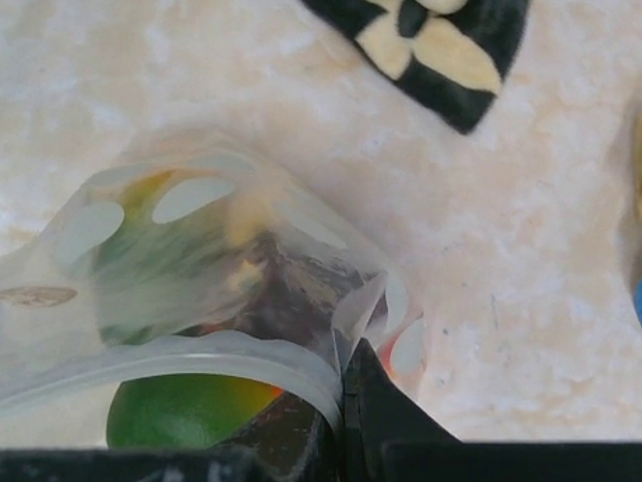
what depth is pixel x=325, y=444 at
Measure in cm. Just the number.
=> 7.6
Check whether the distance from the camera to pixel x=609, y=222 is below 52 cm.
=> yep
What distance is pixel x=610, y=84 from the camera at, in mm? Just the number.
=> 398
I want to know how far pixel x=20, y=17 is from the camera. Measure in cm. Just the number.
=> 35.1
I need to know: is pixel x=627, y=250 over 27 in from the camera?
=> nope
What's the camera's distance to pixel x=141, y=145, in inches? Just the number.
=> 14.0
